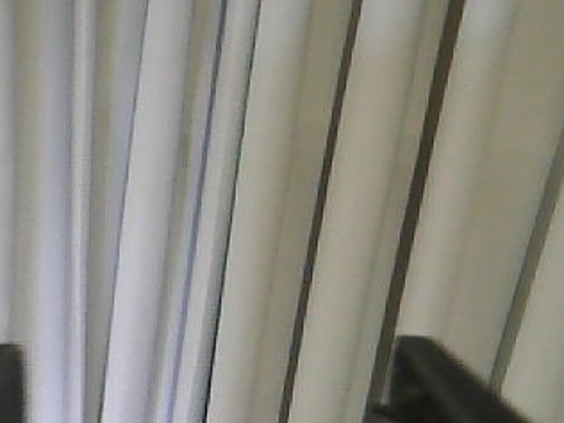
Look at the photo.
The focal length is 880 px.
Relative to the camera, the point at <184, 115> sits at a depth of 1.042 meters.
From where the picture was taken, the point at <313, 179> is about 1.076 meters away.
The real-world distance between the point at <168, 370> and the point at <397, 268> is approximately 0.329 meters.
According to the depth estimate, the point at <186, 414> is 1.154 meters from the camera.
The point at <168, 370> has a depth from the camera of 1.170 meters.
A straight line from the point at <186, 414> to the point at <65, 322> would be 0.199 meters long.
